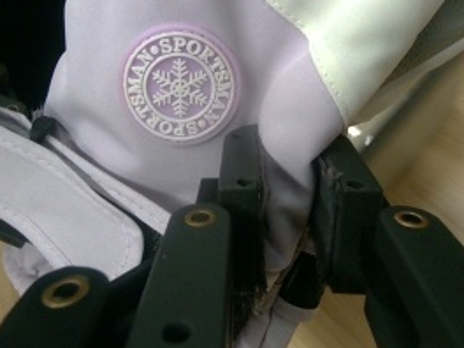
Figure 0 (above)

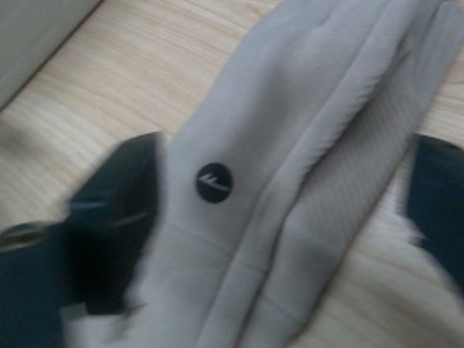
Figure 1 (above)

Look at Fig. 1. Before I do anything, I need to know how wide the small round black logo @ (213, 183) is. ~14 mm.
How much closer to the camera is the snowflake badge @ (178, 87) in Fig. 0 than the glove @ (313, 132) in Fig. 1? 64 mm.
